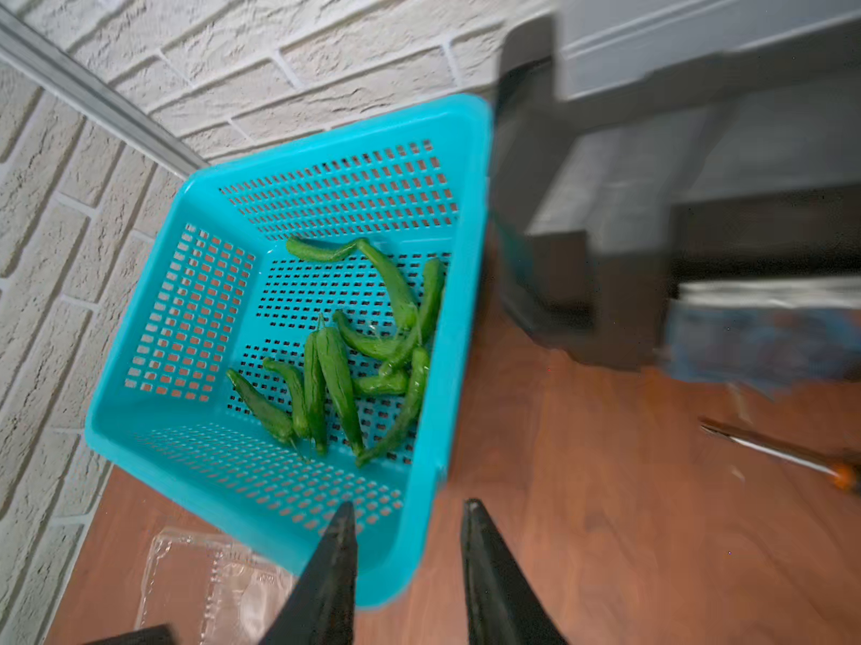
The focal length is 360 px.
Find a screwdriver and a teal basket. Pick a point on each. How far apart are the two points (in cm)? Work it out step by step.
Screwdriver: at (837, 475), depth ≈ 16.8 cm
Teal basket: at (449, 390), depth ≈ 17.1 cm
Difference across the image ≈ 18.4 cm
Depth difference = 17.1 - 16.8 = 0.3 cm
Distance = √(difference across the image² + depth difference²) = √(18.4² + 0.3²) = 18.4 cm
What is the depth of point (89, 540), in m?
0.439
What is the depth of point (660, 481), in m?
0.199
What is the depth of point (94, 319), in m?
0.507
